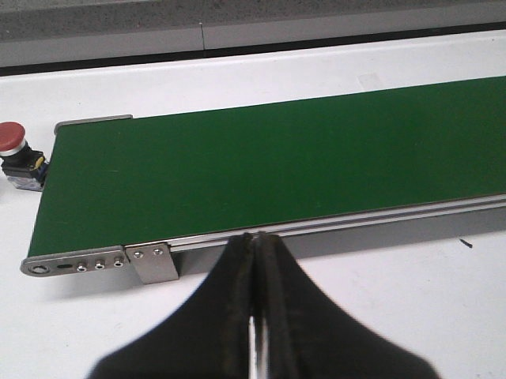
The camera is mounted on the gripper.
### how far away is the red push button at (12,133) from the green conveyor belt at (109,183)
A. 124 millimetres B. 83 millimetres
A.

